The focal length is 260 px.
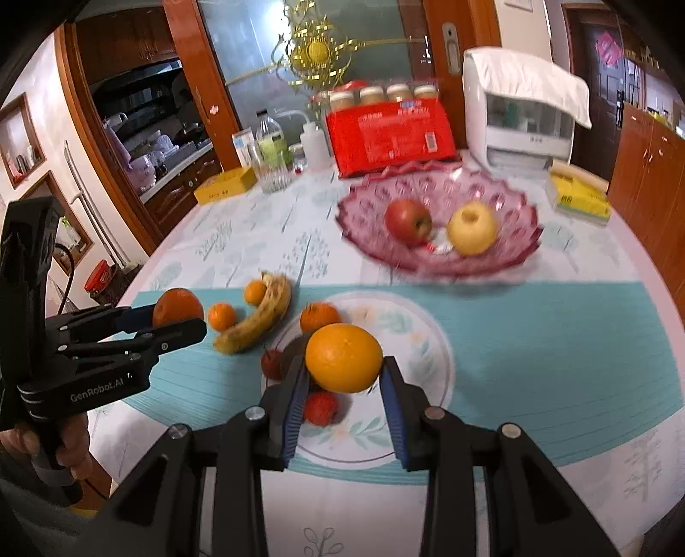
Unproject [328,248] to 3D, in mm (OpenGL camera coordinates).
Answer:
(-24, 72, -401)

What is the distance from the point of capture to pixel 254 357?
29.5 centimetres

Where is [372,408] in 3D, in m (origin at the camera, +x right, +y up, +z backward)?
(0.028, -0.108, -0.231)

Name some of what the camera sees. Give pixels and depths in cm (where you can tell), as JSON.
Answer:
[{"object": "red apple", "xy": [407, 222], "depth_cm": 32.4}, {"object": "tabletop", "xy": [556, 325], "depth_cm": 23.4}, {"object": "pink glass bowl", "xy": [513, 248]}]

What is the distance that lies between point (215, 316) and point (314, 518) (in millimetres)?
261

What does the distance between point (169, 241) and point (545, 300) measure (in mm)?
797

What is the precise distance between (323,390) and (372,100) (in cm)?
56.9

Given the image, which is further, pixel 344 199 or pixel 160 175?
pixel 160 175

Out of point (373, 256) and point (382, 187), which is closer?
point (373, 256)

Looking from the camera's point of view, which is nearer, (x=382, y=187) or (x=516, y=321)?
(x=516, y=321)

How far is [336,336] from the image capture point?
10.6 cm

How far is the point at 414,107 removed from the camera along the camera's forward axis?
45.4 centimetres

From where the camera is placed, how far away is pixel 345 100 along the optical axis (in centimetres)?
45.7

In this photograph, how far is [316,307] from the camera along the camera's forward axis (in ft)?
0.914

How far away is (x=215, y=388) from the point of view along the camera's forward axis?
10.77 inches

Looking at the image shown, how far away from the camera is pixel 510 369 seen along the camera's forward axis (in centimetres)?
22.1

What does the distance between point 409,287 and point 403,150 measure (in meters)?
0.361

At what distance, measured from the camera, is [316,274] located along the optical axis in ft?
1.204
